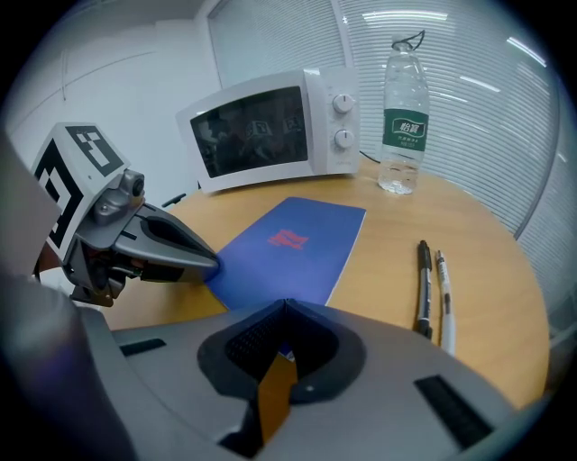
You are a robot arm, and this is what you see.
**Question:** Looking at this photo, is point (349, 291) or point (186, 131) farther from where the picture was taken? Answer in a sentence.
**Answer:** Point (186, 131) is the farther one.

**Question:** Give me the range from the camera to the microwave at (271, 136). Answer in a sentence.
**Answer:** The microwave at (271, 136) sits about 26.9 cm away.

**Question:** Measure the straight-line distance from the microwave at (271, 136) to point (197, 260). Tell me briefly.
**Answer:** Best guess: 29.1 cm.

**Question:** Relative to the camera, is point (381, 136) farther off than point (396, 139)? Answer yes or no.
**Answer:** yes

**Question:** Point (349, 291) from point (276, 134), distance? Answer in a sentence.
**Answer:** I'd say 32.2 cm.

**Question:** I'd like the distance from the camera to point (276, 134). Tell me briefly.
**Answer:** Approximately 26.6 cm.

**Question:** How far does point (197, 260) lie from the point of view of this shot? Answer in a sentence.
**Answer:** It's roughly 11.6 cm from the lens.

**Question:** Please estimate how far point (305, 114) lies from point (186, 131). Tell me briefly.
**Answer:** Roughly 29.4 cm.

